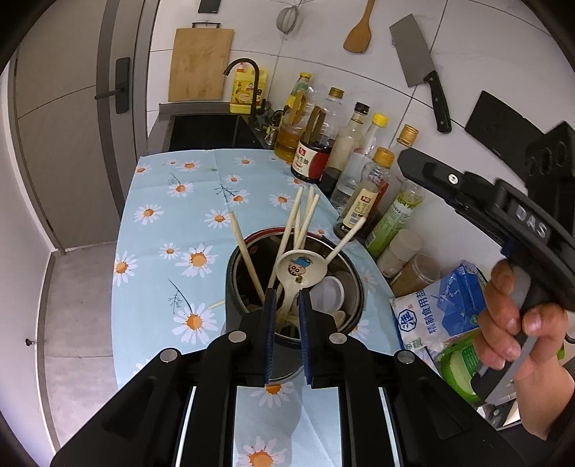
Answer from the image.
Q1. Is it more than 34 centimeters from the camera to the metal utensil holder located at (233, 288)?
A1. nope

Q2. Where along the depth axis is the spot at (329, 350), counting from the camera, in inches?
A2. around 3.0 inches

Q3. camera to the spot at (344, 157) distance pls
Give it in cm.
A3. around 47.2 centimeters

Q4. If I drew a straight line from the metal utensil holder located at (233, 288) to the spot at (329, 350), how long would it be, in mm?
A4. around 86 millimeters

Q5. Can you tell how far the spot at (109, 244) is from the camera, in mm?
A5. around 1201 millimeters

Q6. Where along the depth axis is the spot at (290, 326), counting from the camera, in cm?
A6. around 18.7 centimeters

